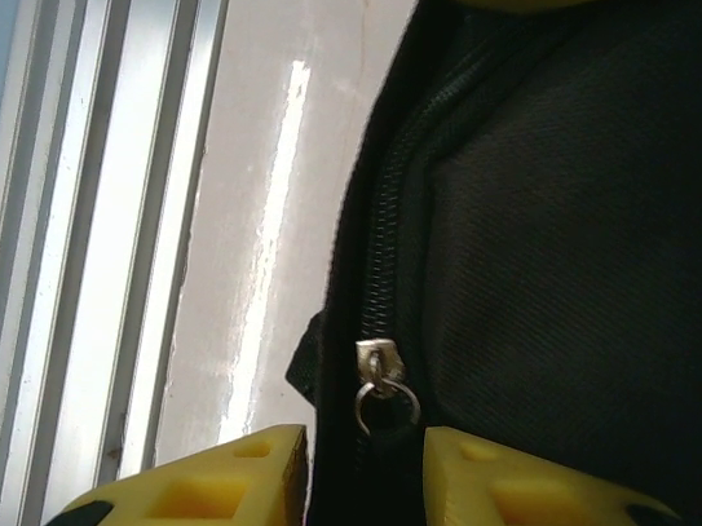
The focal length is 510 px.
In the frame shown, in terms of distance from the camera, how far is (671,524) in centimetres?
6.0

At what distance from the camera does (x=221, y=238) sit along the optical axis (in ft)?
0.632

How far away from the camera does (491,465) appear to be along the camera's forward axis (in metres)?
0.074

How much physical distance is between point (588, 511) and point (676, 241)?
0.045m

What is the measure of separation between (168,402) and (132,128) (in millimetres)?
108

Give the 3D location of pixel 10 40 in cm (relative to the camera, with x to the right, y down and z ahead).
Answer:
(-14.2, -9.3, 21.2)

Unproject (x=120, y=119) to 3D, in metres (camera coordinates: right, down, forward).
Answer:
(-0.091, -0.057, 0.201)

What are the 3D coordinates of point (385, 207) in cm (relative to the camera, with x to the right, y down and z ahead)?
(0.7, -1.0, 9.5)

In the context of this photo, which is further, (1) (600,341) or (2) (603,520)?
(1) (600,341)

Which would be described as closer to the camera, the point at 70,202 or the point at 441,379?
the point at 441,379

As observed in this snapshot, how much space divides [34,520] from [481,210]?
21.8cm

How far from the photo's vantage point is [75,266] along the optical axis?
7.97 inches

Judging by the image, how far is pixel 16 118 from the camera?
0.688 ft

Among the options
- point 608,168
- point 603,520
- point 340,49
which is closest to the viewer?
point 603,520

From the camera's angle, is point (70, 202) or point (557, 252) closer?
point (557, 252)

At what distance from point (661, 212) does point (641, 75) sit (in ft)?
0.073

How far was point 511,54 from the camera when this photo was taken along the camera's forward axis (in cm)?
9.0

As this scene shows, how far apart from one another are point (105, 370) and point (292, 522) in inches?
5.69

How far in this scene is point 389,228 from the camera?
0.095 m

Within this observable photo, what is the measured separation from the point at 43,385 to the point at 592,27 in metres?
0.221

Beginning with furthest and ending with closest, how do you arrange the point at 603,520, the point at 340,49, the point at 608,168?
the point at 340,49
the point at 608,168
the point at 603,520

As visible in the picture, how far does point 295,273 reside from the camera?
0.187 meters

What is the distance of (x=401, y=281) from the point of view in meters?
0.094
